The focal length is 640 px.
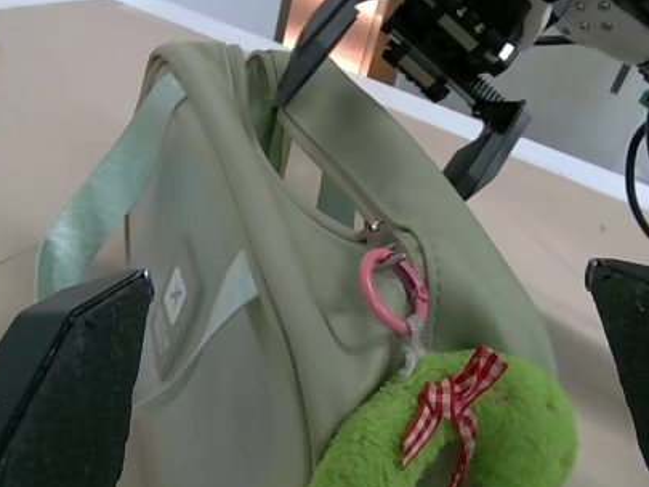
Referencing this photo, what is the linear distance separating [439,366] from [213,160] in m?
0.10

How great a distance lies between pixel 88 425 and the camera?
0.07 meters

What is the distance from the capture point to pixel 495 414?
15.5 cm

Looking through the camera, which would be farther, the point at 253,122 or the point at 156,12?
the point at 156,12

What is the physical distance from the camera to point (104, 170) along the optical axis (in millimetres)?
271

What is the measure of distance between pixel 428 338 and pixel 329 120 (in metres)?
0.10

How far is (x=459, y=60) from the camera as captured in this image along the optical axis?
278 millimetres

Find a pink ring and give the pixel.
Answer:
(393, 290)

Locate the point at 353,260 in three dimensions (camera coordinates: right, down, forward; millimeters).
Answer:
(9, 5, 185)

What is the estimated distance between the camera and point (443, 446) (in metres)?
0.15

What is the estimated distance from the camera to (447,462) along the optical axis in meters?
0.16

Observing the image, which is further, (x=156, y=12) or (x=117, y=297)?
(x=156, y=12)

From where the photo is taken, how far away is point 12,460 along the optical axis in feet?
0.19

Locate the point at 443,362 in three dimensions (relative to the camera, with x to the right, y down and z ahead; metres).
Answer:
(0.030, 0.030, 0.160)

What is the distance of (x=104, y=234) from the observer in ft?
0.91

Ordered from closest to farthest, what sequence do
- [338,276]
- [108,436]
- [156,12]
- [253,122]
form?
[108,436] < [338,276] < [253,122] < [156,12]

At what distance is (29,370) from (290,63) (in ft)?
0.66

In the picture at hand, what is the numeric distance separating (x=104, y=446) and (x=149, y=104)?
20.1cm
